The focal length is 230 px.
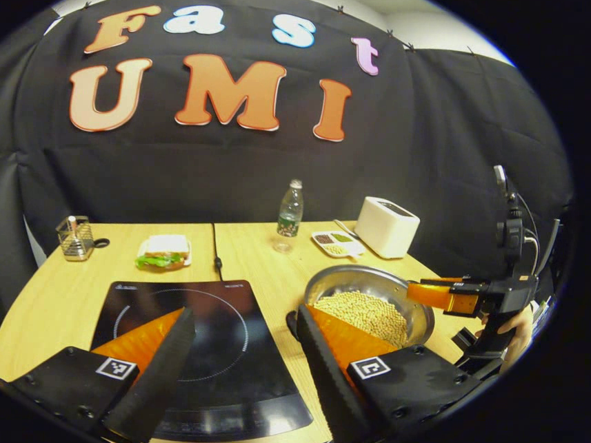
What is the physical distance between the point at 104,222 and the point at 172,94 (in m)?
0.53

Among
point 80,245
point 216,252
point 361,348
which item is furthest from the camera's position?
point 216,252

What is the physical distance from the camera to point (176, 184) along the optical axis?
60.0 cm

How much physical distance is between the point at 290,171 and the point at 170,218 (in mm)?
451

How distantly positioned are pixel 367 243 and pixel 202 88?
74.0cm

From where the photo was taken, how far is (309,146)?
74.2 cm

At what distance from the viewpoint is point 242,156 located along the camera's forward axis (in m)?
0.65

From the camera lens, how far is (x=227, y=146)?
616mm

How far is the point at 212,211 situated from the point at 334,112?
0.60 m

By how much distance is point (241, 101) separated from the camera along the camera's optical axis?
559 mm

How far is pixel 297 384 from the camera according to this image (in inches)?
8.76

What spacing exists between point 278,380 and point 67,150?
849mm

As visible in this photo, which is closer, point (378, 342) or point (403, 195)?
point (378, 342)

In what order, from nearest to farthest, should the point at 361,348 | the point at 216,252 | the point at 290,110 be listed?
the point at 361,348 → the point at 216,252 → the point at 290,110

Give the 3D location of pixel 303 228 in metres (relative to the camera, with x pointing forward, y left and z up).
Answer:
(0.801, -0.028, -0.028)

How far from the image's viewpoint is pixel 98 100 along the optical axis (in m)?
0.35

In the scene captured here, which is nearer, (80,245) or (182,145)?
(80,245)

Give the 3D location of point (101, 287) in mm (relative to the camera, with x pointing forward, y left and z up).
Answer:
(285, 363, -152)

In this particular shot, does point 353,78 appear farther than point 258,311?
Yes

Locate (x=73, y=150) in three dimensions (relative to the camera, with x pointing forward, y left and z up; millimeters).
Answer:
(381, 658, 262)

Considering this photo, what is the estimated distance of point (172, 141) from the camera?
0.53 metres

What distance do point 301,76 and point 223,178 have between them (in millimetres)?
485

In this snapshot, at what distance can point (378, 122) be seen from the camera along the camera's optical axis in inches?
32.76
